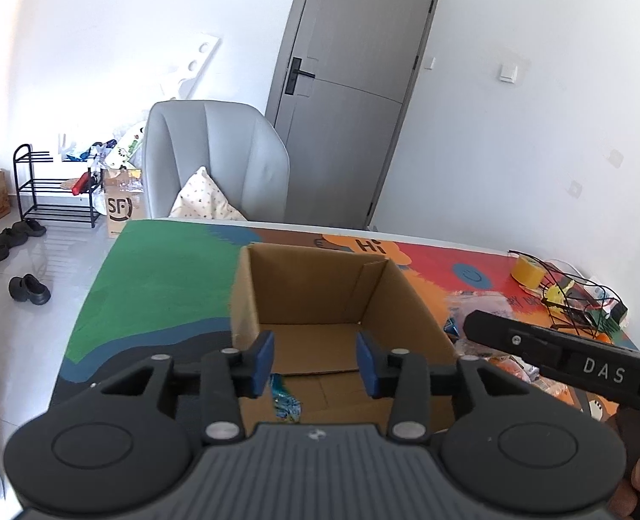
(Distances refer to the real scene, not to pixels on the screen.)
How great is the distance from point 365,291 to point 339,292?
31mm

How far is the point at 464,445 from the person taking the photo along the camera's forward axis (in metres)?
0.051

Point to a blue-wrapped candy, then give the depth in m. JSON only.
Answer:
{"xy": [283, 402], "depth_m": 0.230}

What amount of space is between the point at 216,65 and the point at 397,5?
46.48 inches

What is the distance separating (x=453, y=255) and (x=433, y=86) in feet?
4.693

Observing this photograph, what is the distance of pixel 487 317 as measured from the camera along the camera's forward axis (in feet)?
0.471

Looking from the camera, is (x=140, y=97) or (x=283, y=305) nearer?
(x=283, y=305)

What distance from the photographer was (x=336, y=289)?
34.0 centimetres

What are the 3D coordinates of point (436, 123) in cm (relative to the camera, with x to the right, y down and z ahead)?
(65.4, -76.6, 158.7)

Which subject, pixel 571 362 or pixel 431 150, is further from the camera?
pixel 431 150

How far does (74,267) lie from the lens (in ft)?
4.311

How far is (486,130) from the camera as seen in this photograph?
122.0cm

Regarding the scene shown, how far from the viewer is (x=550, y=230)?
3.004 ft

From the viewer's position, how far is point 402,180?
6.289ft

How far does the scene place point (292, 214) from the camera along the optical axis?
2.134 m

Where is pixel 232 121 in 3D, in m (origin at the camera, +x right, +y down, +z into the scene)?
(-0.258, -0.410, 0.853)

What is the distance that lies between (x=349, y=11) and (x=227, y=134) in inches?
52.85

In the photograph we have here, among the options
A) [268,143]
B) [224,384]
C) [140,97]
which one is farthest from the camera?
[140,97]
